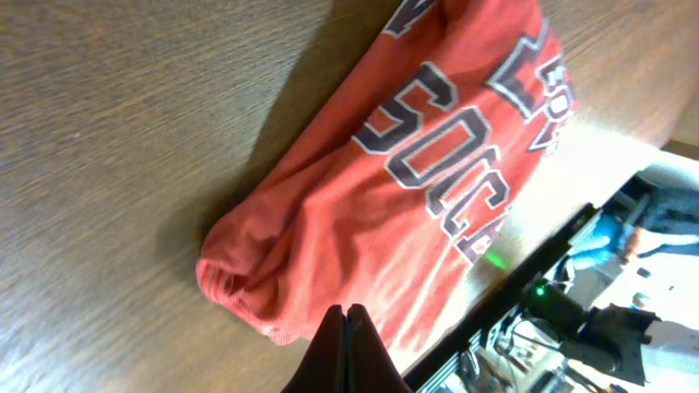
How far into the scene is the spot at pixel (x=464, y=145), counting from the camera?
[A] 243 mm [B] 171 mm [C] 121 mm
B
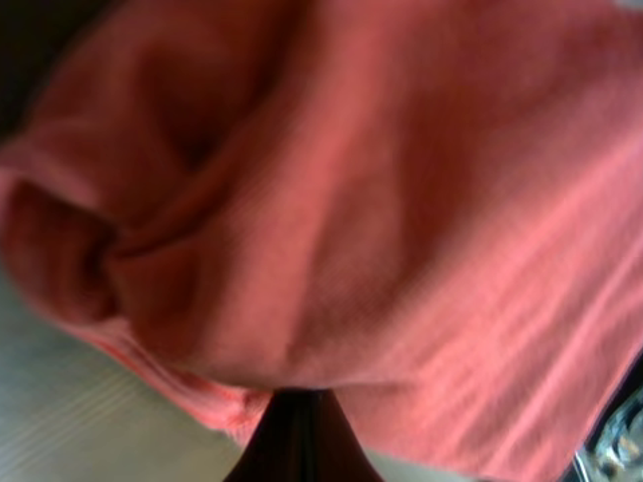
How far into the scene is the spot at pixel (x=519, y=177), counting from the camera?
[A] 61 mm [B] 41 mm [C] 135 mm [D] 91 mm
D
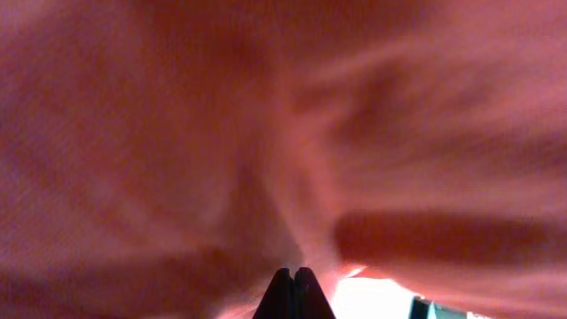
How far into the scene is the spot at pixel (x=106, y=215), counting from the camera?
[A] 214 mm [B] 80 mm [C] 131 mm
B
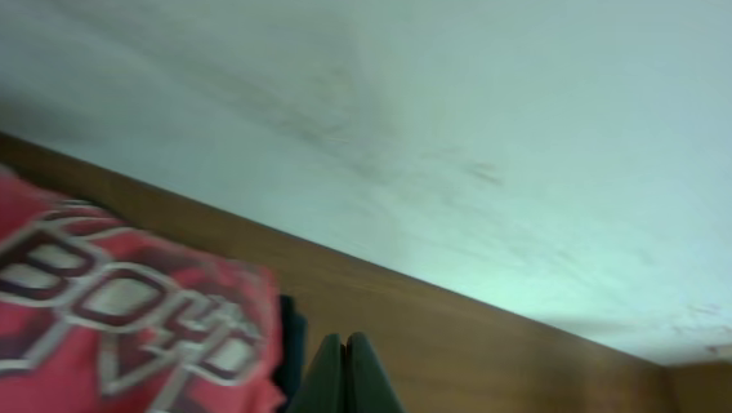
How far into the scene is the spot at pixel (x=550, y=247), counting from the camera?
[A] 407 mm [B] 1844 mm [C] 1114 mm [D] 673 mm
A
